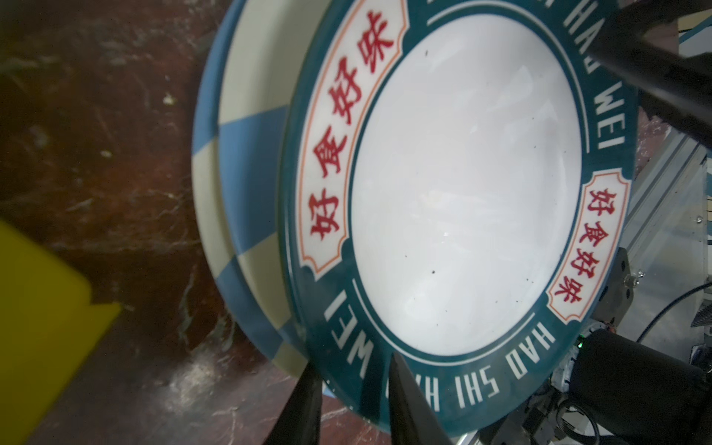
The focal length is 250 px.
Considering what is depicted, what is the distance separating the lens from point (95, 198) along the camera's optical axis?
0.075 m

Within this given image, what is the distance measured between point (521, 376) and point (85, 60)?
0.221 meters

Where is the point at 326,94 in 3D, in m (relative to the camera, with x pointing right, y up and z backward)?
(-0.008, 0.032, -0.066)

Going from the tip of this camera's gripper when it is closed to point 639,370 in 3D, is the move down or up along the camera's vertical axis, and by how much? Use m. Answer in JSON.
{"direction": "down", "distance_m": 0.041}

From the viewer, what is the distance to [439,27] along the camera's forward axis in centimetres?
8.6

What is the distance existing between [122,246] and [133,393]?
4.9 centimetres

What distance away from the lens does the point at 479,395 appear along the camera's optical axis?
4.95 inches

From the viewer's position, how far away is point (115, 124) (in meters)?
0.075

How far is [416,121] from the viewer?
9.3 cm

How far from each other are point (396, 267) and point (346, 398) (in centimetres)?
4.7

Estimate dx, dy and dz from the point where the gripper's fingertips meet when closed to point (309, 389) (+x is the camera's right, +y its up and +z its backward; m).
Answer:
(-0.013, 0.004, 0.020)

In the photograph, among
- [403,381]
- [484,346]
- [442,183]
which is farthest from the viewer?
[484,346]

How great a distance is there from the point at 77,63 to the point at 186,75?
0.085 feet

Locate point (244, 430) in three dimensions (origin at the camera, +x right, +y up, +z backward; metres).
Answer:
(-0.047, -0.083, -0.106)

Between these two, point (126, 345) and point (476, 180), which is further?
point (476, 180)

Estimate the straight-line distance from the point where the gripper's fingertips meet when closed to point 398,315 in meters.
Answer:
0.026

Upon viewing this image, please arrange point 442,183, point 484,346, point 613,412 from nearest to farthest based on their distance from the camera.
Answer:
point 442,183
point 484,346
point 613,412

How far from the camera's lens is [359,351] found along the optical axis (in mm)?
87

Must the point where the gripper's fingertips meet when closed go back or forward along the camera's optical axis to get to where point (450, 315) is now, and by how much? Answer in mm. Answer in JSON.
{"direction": "forward", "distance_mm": 28}

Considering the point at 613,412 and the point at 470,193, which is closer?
the point at 470,193

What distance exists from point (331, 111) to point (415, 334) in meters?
0.093

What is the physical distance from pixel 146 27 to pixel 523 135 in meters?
0.154

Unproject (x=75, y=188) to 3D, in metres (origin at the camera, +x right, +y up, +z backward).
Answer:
(-0.083, 0.009, -0.073)

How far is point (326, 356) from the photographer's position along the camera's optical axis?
0.075 metres

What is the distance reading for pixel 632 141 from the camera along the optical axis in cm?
13.4

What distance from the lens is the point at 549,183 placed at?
139 mm

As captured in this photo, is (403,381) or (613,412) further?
(613,412)
